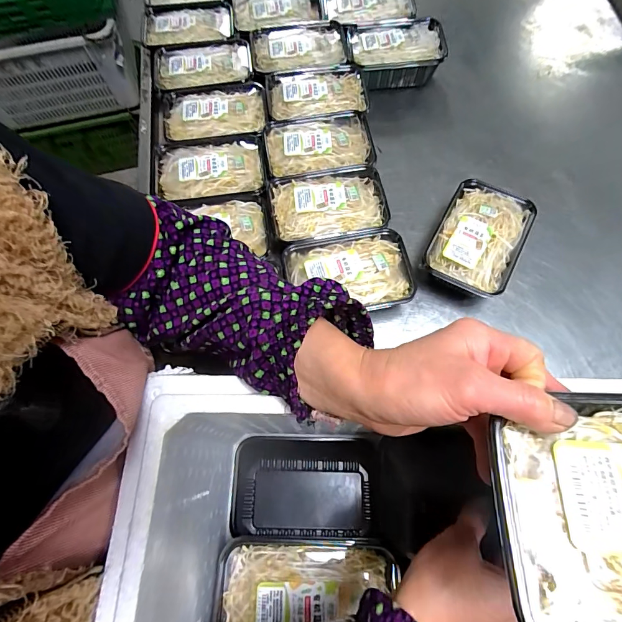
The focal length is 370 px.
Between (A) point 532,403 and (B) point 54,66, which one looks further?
(B) point 54,66

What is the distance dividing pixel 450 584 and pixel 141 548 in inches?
8.26

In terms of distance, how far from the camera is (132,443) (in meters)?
0.270

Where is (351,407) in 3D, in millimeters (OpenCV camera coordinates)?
(25, 59, 227)

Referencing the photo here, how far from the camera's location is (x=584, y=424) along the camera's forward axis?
0.203m

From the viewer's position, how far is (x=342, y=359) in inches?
9.02

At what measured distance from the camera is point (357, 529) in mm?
392

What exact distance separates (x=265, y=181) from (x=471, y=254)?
334mm

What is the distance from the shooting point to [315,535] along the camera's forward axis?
1.286 ft

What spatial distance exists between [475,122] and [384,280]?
1.354 feet

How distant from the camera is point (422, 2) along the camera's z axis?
1111 mm

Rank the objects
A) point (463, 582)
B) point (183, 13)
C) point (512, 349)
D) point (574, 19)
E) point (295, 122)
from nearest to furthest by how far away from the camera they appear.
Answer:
point (512, 349) < point (463, 582) < point (295, 122) < point (183, 13) < point (574, 19)

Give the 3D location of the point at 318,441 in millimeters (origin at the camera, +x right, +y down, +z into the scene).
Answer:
(10, 169, 475)

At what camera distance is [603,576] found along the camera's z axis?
0.170 metres

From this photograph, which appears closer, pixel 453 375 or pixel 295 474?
pixel 453 375

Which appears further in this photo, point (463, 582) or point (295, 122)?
point (295, 122)

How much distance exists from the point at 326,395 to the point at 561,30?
103.4cm

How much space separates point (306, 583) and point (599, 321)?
1.797ft

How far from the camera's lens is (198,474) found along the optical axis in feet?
1.115

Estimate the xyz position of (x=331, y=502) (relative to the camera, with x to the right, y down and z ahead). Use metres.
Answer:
(0.022, 0.207, 0.399)

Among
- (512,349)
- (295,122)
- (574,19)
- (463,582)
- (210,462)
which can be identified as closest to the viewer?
(512,349)

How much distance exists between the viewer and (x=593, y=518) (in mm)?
179

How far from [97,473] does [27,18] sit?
4.750 ft
